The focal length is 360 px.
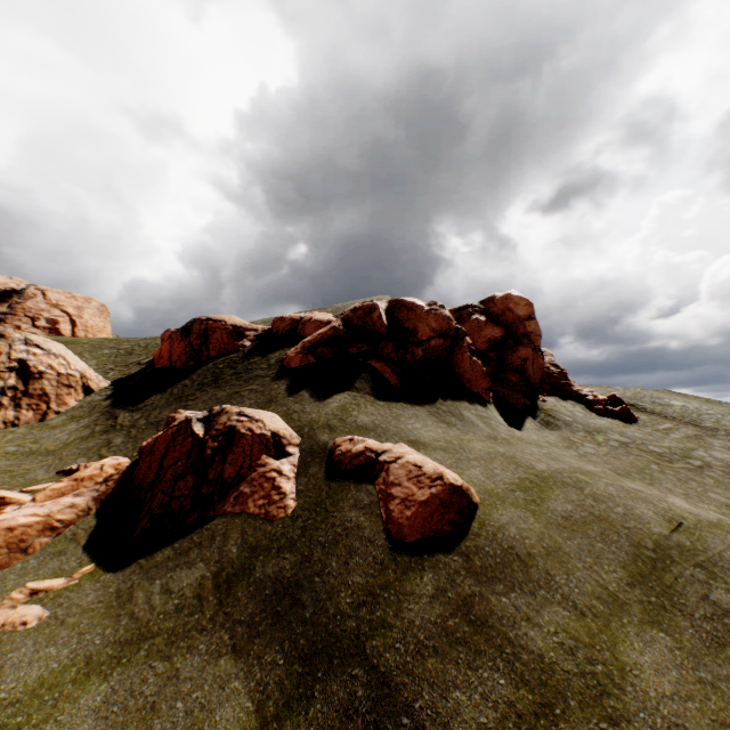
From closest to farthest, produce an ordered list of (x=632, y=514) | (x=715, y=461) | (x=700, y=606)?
(x=700, y=606) → (x=632, y=514) → (x=715, y=461)

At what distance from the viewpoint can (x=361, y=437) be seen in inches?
504

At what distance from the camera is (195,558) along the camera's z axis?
388 inches

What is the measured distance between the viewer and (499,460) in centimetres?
1331

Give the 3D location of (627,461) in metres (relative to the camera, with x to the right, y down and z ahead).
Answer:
(13.25, 4.86, 18.39)

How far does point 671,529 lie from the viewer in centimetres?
1116

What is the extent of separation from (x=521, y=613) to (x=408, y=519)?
10.1 feet

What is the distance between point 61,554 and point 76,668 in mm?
4117

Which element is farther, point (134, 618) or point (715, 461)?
point (715, 461)

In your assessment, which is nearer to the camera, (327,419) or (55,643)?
(55,643)

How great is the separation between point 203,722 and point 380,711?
323 centimetres

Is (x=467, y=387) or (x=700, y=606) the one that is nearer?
(x=700, y=606)

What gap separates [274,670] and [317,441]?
267 inches

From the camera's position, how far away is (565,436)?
20.5 metres

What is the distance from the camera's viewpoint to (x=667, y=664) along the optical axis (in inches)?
291

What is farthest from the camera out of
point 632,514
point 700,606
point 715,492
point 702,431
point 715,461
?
point 702,431

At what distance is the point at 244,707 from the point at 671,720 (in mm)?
7678

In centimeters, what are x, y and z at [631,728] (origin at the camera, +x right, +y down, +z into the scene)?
(456, 622, 625)

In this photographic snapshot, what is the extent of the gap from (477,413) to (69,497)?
1682 centimetres

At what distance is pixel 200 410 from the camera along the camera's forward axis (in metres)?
17.8

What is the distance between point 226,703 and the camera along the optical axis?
271 inches

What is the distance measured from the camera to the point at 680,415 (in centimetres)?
4225

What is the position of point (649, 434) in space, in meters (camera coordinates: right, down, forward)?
(17.88, 4.34, 22.94)
